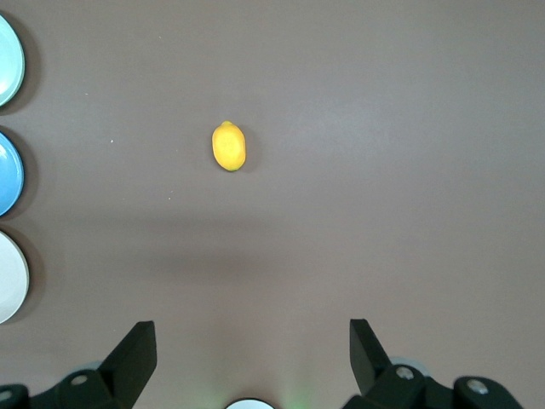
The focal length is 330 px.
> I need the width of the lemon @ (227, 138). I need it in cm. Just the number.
5.9
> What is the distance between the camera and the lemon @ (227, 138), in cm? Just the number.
59.2
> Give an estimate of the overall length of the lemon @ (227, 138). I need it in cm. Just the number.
9.0
